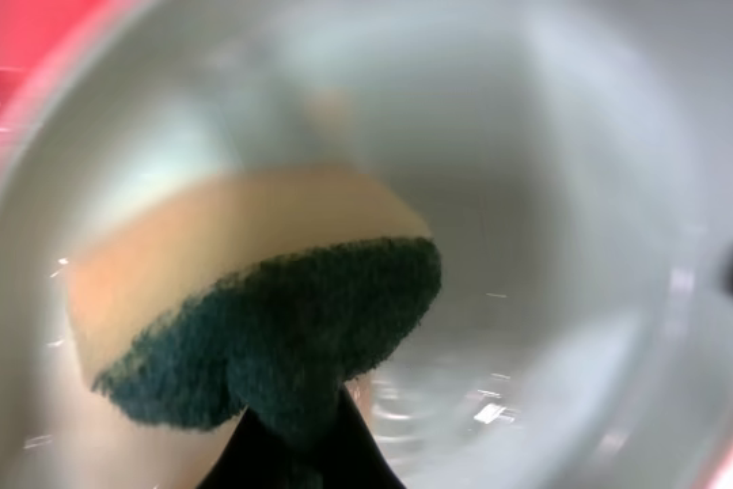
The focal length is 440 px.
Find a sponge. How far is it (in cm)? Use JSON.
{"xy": [251, 243], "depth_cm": 8.2}
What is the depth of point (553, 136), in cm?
9.6
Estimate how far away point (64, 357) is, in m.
0.09
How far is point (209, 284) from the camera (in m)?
0.08
